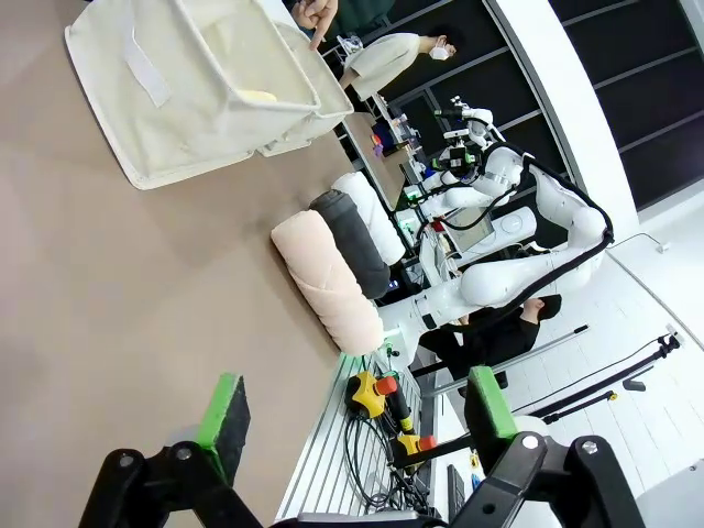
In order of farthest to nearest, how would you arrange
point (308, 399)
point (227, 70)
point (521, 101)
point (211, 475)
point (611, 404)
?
1. point (521, 101)
2. point (611, 404)
3. point (227, 70)
4. point (308, 399)
5. point (211, 475)

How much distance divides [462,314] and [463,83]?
3.983 metres

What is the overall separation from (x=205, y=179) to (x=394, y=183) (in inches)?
81.33

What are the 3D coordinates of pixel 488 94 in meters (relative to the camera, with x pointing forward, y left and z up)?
(4.100, -1.581, 2.022)

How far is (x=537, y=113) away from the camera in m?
3.989

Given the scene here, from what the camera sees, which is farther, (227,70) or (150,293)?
(227,70)

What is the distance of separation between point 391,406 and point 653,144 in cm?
456.8

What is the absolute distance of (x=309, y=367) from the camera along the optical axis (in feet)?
1.584

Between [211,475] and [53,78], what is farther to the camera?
[53,78]

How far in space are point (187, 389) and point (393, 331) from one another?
79.2cm

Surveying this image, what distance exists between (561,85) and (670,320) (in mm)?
2696

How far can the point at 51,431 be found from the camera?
177 millimetres

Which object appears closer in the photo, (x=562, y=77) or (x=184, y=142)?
(x=184, y=142)

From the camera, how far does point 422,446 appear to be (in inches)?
35.49

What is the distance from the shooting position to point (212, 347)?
349 mm

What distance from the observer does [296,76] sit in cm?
52.7

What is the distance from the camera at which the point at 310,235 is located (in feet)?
1.687

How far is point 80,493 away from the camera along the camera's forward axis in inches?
6.86

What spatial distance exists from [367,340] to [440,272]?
6.829 ft

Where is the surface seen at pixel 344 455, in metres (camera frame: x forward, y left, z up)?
(0.718, 0.012, -0.360)

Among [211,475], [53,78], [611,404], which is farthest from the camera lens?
[611,404]

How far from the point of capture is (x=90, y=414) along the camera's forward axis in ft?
0.686

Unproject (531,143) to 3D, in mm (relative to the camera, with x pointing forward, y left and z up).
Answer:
(4144, -2089, 1465)
